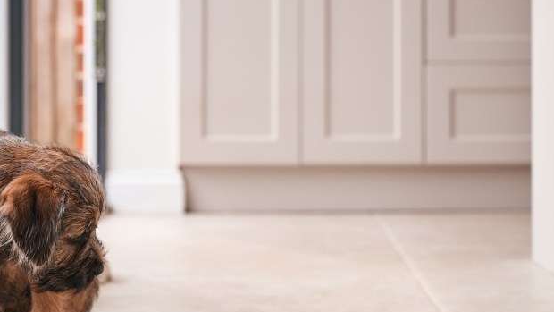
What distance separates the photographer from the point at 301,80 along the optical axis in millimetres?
3632

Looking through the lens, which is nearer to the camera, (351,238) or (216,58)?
(351,238)

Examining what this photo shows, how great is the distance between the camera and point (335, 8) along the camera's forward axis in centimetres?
362

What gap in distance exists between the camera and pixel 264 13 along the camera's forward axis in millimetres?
3625

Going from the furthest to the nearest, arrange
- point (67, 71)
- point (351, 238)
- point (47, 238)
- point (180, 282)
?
1. point (67, 71)
2. point (351, 238)
3. point (180, 282)
4. point (47, 238)

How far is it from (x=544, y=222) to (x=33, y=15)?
190 cm

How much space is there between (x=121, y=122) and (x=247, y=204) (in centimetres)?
60

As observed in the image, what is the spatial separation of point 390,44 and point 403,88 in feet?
0.57

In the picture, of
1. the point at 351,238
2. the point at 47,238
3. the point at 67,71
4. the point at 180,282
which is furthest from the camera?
the point at 67,71

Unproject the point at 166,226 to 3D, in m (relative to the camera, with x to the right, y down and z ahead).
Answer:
(-0.37, 0.24, 3.33)

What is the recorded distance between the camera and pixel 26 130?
10.0 feet

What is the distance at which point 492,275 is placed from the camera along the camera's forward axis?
2.28m

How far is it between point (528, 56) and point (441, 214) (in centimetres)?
68

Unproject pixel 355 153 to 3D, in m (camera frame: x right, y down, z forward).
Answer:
(0.30, -0.01, 3.64)

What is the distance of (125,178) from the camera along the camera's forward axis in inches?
151

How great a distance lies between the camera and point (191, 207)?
12.5 feet

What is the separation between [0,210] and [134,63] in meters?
2.63

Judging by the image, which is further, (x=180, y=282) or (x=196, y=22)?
(x=196, y=22)

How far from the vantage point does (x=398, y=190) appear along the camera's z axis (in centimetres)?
376

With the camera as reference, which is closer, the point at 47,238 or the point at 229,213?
the point at 47,238

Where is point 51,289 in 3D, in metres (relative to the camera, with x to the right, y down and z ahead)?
(-0.30, 0.18, 1.30)

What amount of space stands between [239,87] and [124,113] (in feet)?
1.66

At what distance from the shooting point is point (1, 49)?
119 inches
